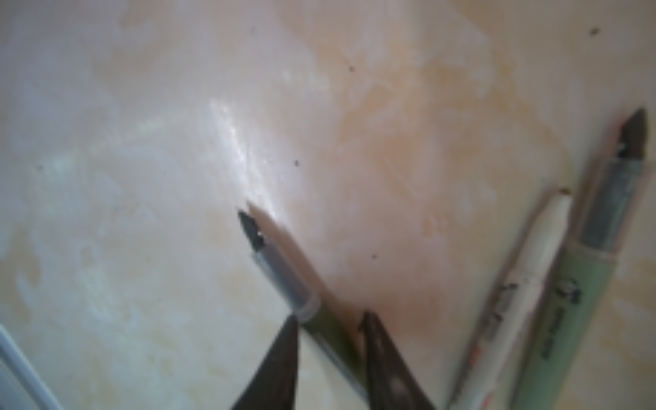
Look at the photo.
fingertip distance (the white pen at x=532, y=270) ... 7.6 cm
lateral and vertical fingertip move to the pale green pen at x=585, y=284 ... 8.5 cm to the right, then 2.8 cm up
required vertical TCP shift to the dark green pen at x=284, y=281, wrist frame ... 2.2 cm up
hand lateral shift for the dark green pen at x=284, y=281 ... 1.7 cm to the left
